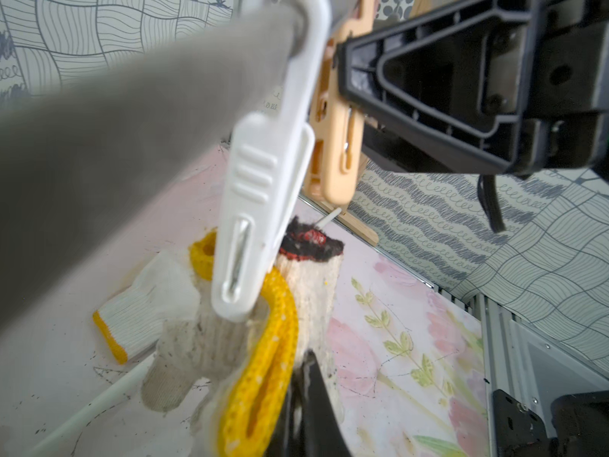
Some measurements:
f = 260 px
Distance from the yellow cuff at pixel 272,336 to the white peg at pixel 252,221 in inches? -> My estimate is 1.2 inches.
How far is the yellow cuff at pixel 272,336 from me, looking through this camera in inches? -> Somewhere near 2.8 inches.
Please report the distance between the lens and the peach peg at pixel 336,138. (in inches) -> About 3.5 inches from the camera.
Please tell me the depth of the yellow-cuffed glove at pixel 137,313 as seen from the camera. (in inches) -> It's 11.3 inches away.
